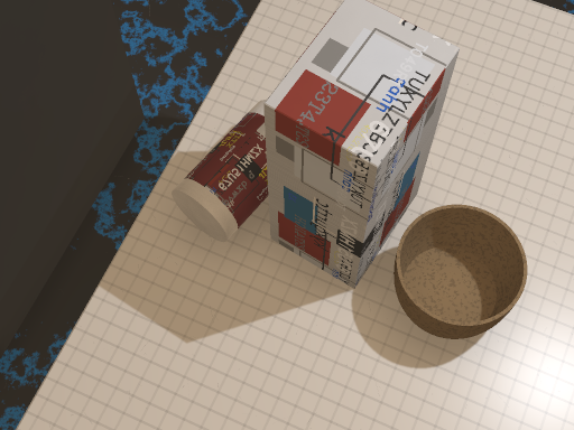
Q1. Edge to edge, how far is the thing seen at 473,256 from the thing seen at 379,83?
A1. 1.9 centimetres.

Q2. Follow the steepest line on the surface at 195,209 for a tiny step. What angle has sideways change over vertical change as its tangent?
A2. 0 degrees.

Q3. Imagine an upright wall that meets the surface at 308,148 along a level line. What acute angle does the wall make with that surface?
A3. 0 degrees.

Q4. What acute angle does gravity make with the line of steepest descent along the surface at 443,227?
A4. 8 degrees.

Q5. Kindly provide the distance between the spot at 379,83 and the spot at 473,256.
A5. 26.6 centimetres.

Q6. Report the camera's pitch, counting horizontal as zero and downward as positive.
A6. 65 degrees.

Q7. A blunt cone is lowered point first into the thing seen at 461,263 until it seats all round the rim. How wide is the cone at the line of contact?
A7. 10.6 centimetres.

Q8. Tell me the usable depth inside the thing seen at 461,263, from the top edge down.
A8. 6.7 centimetres.

